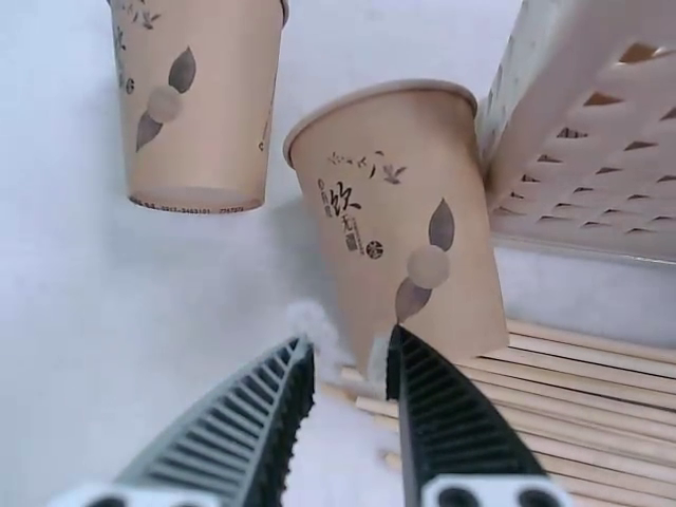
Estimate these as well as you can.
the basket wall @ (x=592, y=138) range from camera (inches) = 4.6
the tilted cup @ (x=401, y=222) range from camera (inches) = 5.6
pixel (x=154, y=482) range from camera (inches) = 3.4
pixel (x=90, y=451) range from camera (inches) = 8.4
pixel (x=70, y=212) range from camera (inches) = 8.9
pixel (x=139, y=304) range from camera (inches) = 8.7
